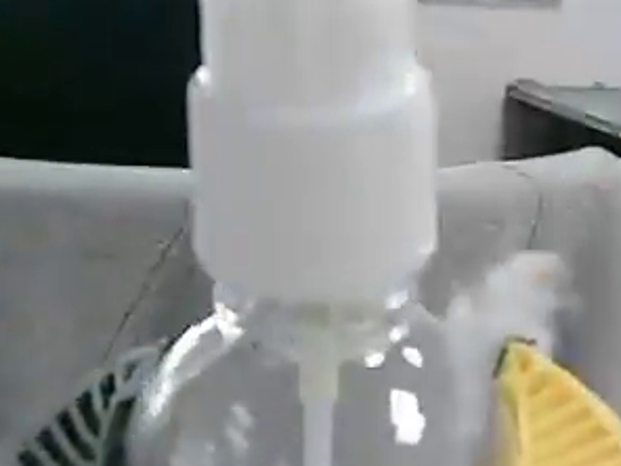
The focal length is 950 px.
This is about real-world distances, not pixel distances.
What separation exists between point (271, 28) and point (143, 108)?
76.8 cm

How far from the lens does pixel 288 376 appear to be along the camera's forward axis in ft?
0.410

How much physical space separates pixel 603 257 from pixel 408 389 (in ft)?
1.514

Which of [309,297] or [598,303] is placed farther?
[598,303]

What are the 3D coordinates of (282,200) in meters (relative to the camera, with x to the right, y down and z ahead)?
(-0.003, -0.004, 0.116)

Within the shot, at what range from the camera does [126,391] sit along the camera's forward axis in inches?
5.48

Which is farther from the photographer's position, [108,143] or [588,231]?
[108,143]

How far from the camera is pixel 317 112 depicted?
0.112 meters

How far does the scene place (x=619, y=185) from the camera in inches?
22.03

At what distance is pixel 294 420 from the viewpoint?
12.5 centimetres

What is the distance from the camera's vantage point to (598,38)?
2295mm

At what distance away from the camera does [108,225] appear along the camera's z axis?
45.7cm

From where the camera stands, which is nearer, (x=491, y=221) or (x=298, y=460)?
(x=298, y=460)

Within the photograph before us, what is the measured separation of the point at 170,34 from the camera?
2.834 ft

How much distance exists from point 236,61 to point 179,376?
0.047 m

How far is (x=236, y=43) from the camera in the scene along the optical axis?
0.370 ft

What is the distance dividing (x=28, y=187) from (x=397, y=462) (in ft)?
1.184

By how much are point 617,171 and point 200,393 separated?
18.86 inches

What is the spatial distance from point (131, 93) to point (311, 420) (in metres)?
0.762

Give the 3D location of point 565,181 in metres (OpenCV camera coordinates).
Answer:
(0.145, -0.030, 0.543)

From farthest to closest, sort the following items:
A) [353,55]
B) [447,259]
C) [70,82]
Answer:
[70,82], [447,259], [353,55]

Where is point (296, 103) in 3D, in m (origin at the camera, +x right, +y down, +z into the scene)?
(-0.002, -0.015, 0.112)

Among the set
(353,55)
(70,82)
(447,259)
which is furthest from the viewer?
(70,82)
